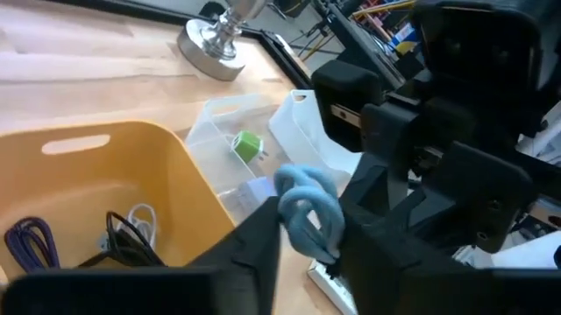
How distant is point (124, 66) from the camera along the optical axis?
1.282 ft

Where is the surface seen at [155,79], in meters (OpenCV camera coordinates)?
(-0.191, -0.121, 0.424)

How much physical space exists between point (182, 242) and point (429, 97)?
252 mm

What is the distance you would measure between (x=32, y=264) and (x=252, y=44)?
0.671m

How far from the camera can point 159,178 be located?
0.282 metres

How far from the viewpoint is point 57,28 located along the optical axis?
1.132ft

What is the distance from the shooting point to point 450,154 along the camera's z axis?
13.6 centimetres

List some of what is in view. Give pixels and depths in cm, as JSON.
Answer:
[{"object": "green cube", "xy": [248, 143], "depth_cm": 41.9}]

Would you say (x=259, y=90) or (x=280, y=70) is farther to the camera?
(x=280, y=70)

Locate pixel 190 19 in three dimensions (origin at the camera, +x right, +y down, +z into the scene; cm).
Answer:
(-18.3, -27.9, 56.0)

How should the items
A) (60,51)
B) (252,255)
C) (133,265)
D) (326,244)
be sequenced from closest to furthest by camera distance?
1. (252,255)
2. (326,244)
3. (133,265)
4. (60,51)

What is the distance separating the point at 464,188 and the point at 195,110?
40.0 centimetres

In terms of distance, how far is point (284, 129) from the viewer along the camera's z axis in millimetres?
530

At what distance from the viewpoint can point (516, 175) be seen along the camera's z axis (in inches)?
4.64

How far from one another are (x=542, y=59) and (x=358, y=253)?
106 mm

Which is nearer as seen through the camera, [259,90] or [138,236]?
[138,236]

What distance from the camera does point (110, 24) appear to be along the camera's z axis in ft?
1.364

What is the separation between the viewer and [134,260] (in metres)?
0.235
